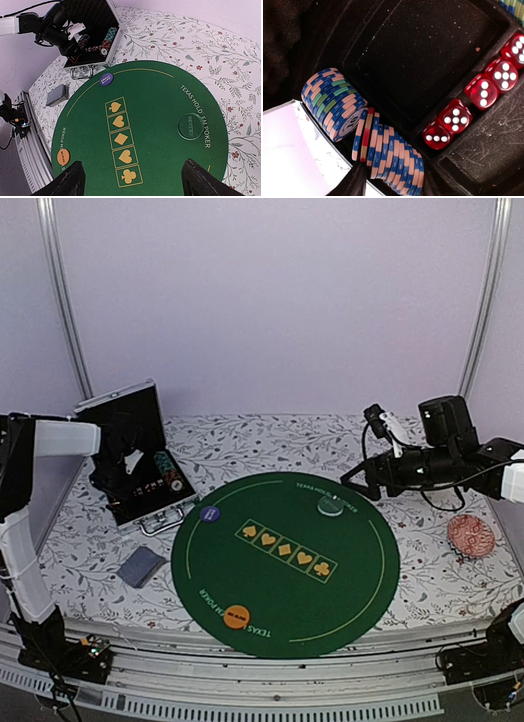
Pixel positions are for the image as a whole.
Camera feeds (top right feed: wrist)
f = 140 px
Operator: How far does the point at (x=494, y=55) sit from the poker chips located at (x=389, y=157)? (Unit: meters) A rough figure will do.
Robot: It's about 0.09 meters.
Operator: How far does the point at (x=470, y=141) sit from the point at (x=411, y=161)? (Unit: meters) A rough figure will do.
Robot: It's about 0.05 meters.
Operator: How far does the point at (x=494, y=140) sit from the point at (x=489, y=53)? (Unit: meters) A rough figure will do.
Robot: It's about 0.06 meters.
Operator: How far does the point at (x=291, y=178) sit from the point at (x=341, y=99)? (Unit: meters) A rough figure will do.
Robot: It's about 0.24 meters.
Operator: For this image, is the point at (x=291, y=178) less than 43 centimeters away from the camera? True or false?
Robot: true
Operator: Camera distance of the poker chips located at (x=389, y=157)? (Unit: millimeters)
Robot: That's 79 millimeters.
